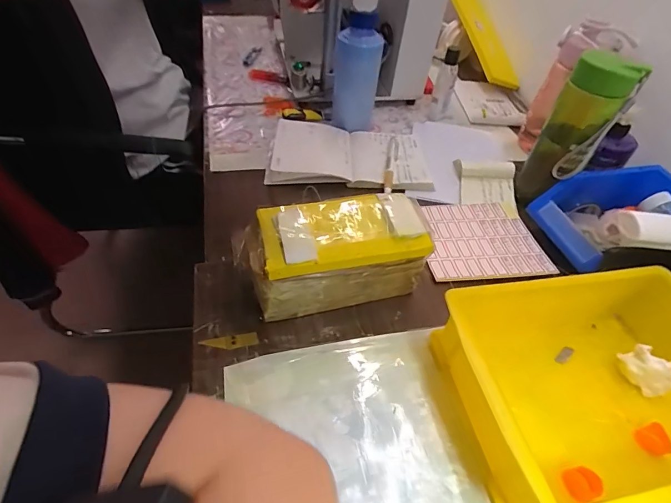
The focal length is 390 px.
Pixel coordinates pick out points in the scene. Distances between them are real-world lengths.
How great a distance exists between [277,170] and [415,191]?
20.1 cm

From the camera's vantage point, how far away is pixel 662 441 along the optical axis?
0.328 meters

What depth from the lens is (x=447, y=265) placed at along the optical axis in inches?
18.30

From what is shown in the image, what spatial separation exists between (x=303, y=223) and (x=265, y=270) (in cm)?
6.0

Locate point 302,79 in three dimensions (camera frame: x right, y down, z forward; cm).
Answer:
(-6.1, -31.7, 72.1)

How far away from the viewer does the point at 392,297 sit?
42.4cm

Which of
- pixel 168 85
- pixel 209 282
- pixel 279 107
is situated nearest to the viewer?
pixel 209 282

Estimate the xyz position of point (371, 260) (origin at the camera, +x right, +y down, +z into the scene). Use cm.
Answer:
(3.3, 0.8, 35.4)

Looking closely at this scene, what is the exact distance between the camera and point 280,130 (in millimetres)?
616

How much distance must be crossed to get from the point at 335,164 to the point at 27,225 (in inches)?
23.73

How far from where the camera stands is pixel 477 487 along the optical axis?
12.05 inches

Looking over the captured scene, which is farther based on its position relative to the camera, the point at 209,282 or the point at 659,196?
the point at 659,196

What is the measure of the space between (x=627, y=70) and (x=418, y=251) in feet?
1.036

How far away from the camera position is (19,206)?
71.5cm

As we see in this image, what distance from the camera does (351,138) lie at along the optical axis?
633mm

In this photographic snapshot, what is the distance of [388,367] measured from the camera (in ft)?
1.209

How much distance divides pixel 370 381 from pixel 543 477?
0.497ft

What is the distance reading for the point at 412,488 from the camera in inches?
11.87

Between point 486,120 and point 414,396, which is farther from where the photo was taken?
point 486,120

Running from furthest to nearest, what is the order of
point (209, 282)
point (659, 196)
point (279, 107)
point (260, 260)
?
1. point (279, 107)
2. point (659, 196)
3. point (209, 282)
4. point (260, 260)

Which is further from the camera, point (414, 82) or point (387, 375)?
point (414, 82)

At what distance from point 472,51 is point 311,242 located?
0.756 meters

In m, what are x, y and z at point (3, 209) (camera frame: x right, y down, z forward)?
(-0.590, -0.076, 0.695)
